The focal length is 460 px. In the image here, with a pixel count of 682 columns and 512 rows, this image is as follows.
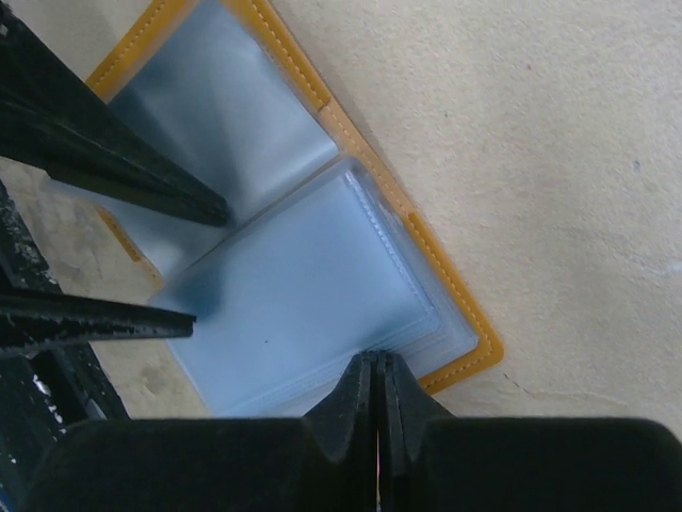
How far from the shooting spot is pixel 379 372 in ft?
0.39

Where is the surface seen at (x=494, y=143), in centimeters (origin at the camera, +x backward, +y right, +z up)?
(-13.7, 4.7, 3.4)

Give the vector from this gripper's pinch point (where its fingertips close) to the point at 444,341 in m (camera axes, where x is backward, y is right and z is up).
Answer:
(-0.003, 0.022, 0.010)

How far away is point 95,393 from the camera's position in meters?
0.23

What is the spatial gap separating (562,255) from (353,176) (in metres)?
0.07

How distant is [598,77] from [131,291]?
187mm

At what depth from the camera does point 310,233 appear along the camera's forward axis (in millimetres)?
151

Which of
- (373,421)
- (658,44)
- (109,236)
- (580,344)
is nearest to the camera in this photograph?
(373,421)

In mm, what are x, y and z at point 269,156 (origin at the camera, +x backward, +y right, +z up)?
(-155, -23, 33)

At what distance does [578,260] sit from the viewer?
5.44 inches

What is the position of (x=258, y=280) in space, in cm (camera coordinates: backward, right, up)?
(-16.0, -2.8, -0.8)

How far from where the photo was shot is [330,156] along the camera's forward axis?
0.15m

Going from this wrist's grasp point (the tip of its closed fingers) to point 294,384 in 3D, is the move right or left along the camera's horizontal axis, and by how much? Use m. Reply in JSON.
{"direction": "left", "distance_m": 0.028}

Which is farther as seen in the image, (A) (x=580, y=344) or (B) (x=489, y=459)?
(A) (x=580, y=344)

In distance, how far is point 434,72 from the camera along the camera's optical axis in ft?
0.45

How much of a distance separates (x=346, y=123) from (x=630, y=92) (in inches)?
3.29

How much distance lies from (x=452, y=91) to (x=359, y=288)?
6.7 centimetres

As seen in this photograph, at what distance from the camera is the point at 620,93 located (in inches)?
4.83

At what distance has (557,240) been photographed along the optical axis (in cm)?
13.9

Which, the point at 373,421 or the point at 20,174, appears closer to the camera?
the point at 373,421

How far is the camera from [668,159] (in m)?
0.12

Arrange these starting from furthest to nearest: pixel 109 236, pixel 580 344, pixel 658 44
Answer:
pixel 109 236 > pixel 580 344 > pixel 658 44

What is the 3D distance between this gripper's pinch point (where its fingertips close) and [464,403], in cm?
4.1

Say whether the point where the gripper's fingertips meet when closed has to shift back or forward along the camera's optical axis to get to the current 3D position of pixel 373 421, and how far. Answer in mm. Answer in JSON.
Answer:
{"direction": "back", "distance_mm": 56}

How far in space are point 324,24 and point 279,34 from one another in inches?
0.59

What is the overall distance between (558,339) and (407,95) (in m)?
0.09
